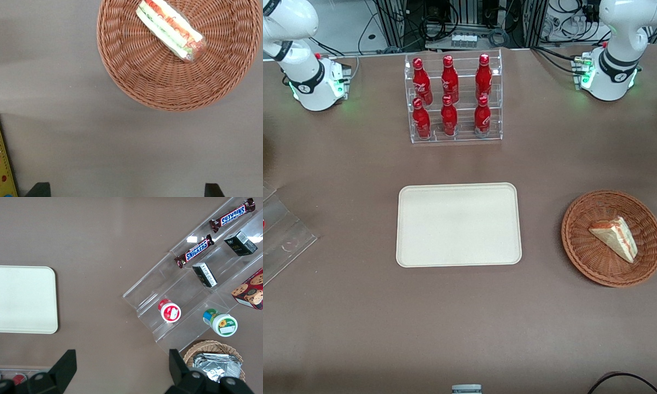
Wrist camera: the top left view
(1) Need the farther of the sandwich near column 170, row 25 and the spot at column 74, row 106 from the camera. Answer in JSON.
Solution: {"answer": "spot at column 74, row 106"}
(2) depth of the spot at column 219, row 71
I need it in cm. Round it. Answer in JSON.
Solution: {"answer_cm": 51}
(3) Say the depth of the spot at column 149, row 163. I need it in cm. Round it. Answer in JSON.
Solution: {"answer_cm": 61}
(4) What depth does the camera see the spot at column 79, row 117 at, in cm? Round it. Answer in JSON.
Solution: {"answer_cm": 59}
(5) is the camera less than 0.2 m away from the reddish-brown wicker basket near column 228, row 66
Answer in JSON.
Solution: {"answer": false}
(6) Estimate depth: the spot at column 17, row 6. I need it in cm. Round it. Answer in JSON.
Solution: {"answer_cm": 53}
